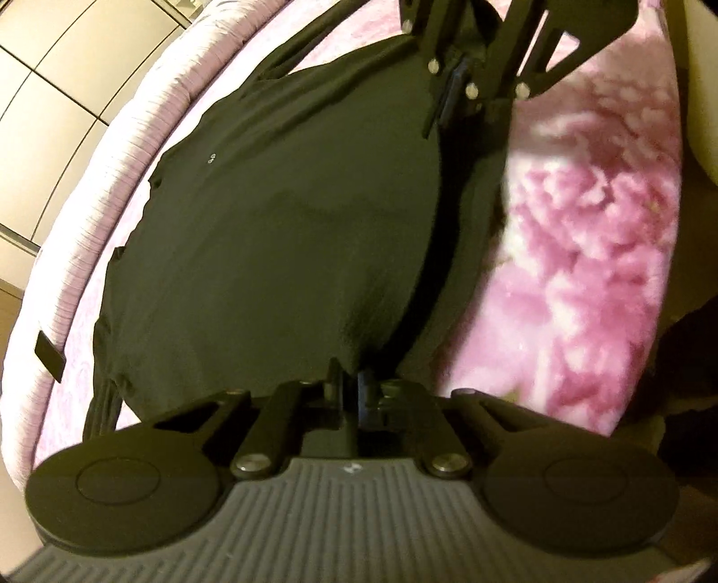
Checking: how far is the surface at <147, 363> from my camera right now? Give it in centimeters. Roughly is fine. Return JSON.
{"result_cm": 30}
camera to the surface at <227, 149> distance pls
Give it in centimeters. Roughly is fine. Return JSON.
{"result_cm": 40}
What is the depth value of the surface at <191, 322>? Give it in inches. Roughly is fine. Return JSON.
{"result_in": 11}
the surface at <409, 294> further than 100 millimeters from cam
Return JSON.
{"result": true}
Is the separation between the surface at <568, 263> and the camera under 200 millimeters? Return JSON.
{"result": true}
